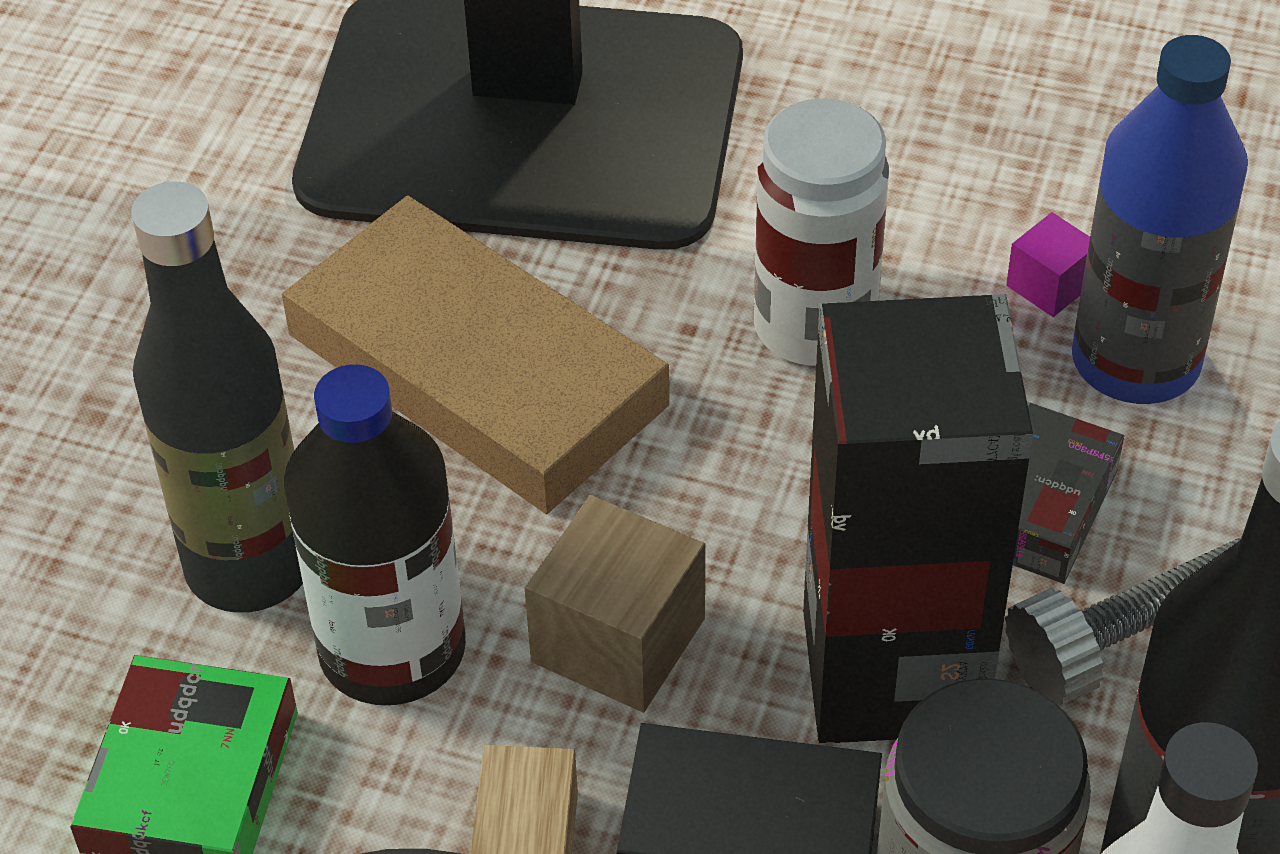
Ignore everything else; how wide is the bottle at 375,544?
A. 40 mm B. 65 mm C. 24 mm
B
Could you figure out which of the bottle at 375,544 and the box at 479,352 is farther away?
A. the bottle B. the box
B
